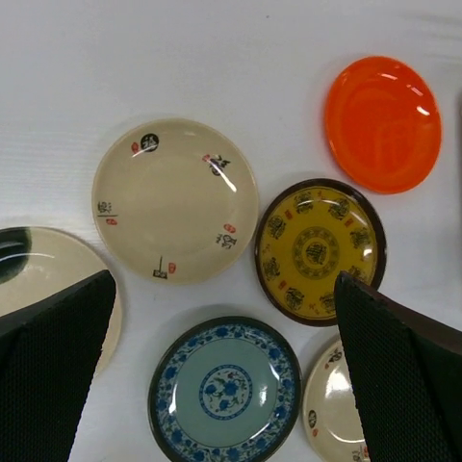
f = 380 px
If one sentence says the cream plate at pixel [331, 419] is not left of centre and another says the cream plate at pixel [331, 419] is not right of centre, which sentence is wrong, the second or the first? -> the second
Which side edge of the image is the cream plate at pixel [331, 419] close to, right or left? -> right
